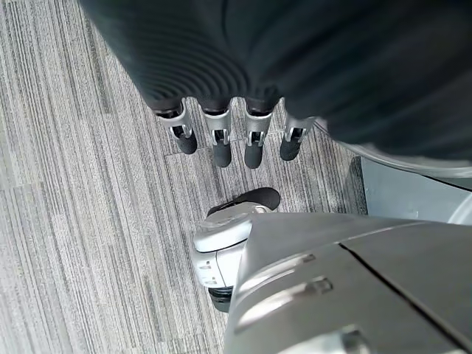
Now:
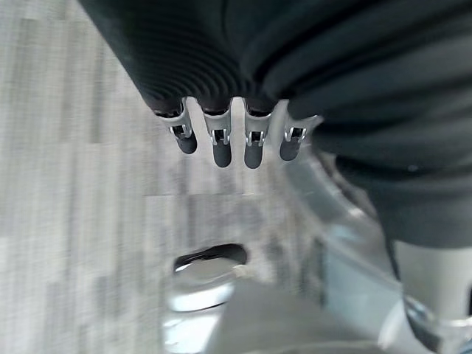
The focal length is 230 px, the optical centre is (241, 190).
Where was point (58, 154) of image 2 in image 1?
[79, 131]
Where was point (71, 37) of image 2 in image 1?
[56, 8]
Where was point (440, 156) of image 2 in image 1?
on the gripper
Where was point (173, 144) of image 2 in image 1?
hidden
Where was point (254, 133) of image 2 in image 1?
on the gripper
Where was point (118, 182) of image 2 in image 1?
[139, 147]
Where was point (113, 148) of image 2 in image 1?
[125, 115]
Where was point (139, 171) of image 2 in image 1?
[155, 132]
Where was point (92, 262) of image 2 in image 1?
[137, 224]
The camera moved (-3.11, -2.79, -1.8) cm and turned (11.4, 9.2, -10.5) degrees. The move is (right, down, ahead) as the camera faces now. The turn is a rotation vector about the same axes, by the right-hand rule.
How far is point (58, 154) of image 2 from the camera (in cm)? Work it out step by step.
Same point in image 1: (79, 131)
Lens distortion: small
Without the rotation = (79, 131) rotated by (-11.4, -9.2, 10.5) degrees = (37, 139)
Shift in x = 37 − 58 = -21 px
Pixels from centre = 37 − 241 = -204 px
Depth = (focal length × move right − pixels from centre × move ahead) ÷ shift = (230 × (-3.11) − (-204) × (-1.8)) ÷ (-21) = (-715.3 − 367.2) ÷ (-21) = -1082.5 ÷ (-21) = 51.5 cm
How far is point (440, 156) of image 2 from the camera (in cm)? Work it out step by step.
Same point in image 1: it moves with the camera, so can't triangulate
Estimated depth ≈ 6.2 cm
